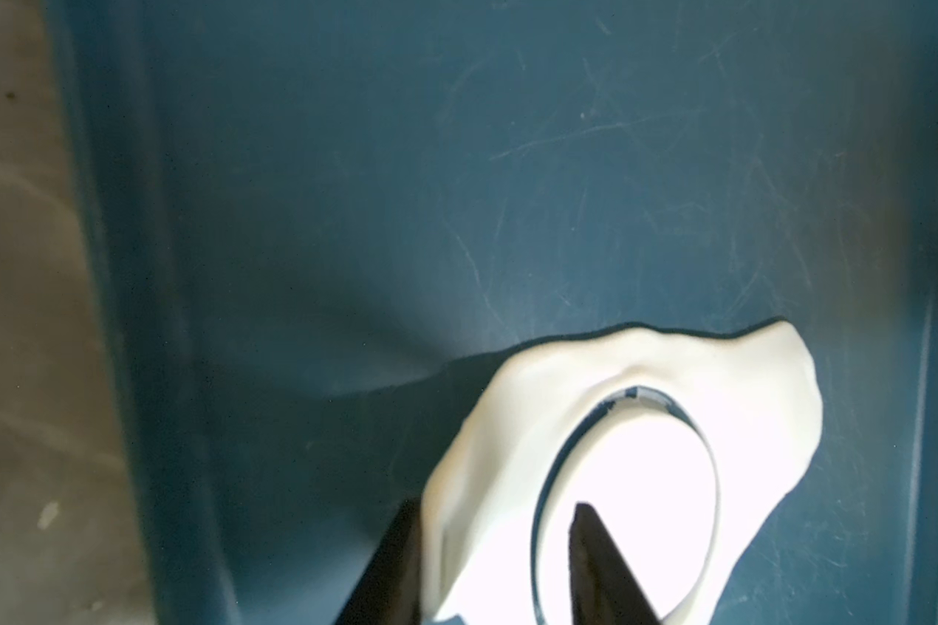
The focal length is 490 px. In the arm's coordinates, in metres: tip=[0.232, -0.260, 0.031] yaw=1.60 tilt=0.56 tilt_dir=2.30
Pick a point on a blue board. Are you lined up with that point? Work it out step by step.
Blue board: at (508, 83)
Going straight down, the gripper lands at: (452, 476)
Gap right in the picture ≈ 0.014 m
Gap up in the picture ≈ 0.084 m
Picture right, in the arm's axes = (cos(yaw), sin(yaw)) = (cos(1.60), sin(1.60)) = (-0.029, 1.000)
Picture up, in the arm's axes = (-sin(yaw), cos(yaw)) = (-1.000, -0.029)
Move = gap right * picture right + gap up * picture up = 0.014 * (-0.029, 1.000) + 0.084 * (-1.000, -0.029) = (-0.084, 0.012) m
Goal = tip + move = (0.232, -0.260) + (-0.084, 0.012) = (0.148, -0.248) m
Length of the move = sqrt((-0.084)^2 + 0.012^2) = 0.085 m
Lined up (within 0.02 m)? 0.085 >= 0.02, so no
